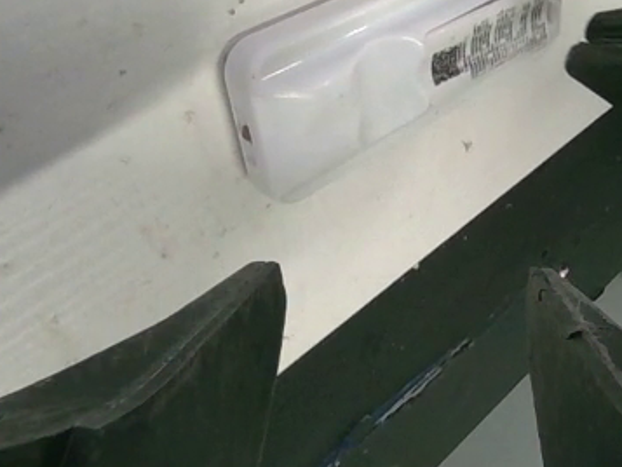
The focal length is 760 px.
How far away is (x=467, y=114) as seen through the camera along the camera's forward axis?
0.911ft

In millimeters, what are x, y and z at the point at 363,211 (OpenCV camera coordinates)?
(19, -8, 263)

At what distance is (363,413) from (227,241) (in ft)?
0.400

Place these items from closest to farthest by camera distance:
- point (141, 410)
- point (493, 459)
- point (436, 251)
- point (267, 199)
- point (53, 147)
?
point (141, 410)
point (53, 147)
point (267, 199)
point (436, 251)
point (493, 459)

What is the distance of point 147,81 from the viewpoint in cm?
19.0

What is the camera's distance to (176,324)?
11.2 centimetres

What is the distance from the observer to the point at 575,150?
1.127 ft

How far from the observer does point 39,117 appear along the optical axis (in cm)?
17.7

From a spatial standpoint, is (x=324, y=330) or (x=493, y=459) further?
(x=493, y=459)

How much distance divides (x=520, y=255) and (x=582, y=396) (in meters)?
0.267

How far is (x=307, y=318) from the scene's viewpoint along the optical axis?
10.52 inches

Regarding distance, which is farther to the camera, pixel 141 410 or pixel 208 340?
pixel 208 340

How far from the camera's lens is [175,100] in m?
0.197

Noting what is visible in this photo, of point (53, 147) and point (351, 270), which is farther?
point (351, 270)

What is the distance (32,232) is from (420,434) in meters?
0.221

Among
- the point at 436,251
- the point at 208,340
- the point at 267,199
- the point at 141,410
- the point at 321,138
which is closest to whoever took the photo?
the point at 141,410

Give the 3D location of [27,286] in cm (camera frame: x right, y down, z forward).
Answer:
(-6.7, 1.2, 19.4)

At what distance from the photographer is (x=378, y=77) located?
0.686 ft

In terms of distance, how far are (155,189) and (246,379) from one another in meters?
0.095

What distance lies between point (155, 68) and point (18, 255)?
0.054 metres

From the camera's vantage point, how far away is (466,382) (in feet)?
1.181

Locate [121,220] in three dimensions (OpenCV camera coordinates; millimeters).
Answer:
(-47, -4, 203)

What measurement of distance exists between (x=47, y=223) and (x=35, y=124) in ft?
0.082
